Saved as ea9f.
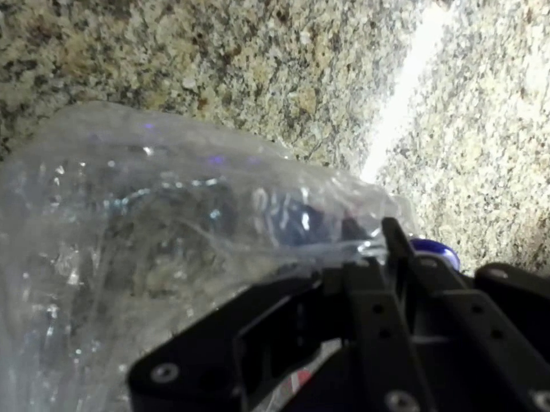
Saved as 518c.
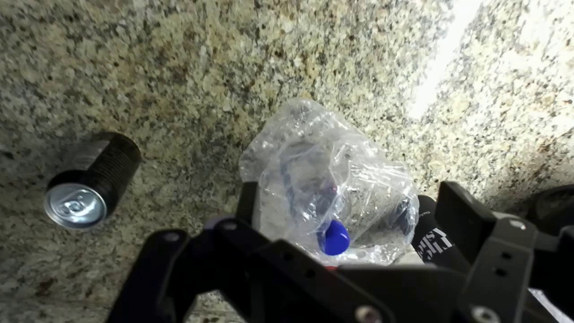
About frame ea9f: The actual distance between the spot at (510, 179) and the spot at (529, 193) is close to 0.047 metres.
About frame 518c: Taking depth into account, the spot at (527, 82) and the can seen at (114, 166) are 0.549 metres apart.
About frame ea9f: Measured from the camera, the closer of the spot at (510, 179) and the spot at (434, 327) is the spot at (434, 327).
